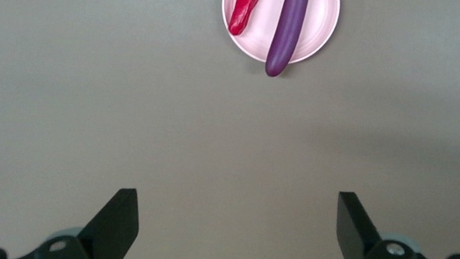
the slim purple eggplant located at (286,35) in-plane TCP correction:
2.1 inches to the right, 4.1 inches up.
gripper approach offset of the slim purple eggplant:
15.6 inches.
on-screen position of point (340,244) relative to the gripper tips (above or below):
Below.
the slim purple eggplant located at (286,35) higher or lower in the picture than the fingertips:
Higher.
